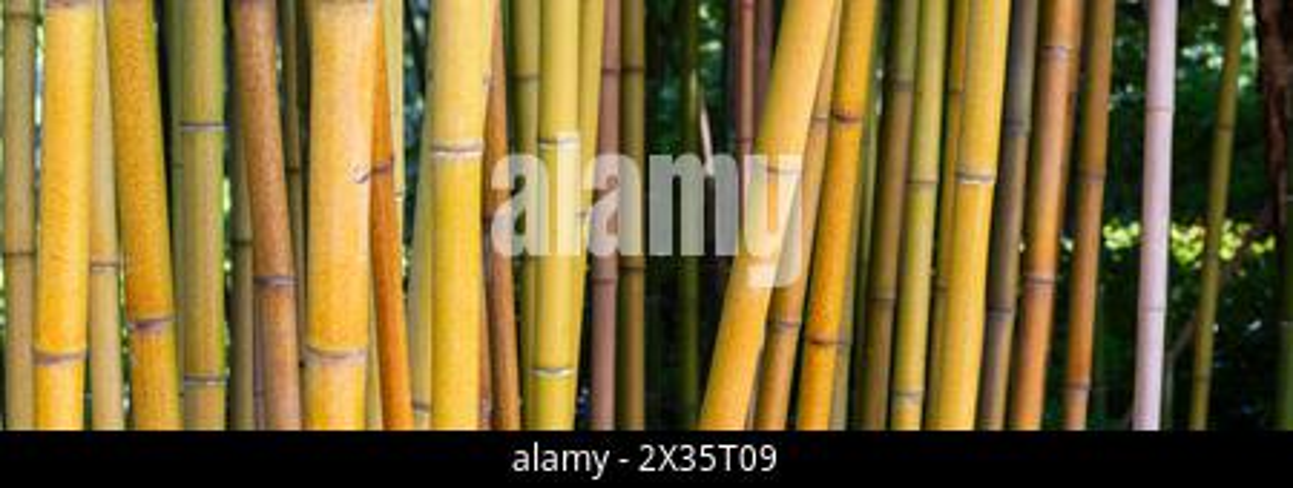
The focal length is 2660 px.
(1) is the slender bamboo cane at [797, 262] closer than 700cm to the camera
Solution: yes
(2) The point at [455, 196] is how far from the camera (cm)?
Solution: approximately 299cm
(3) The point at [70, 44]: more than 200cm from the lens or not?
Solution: yes
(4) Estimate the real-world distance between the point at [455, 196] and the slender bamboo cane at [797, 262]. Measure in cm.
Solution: approximately 65cm
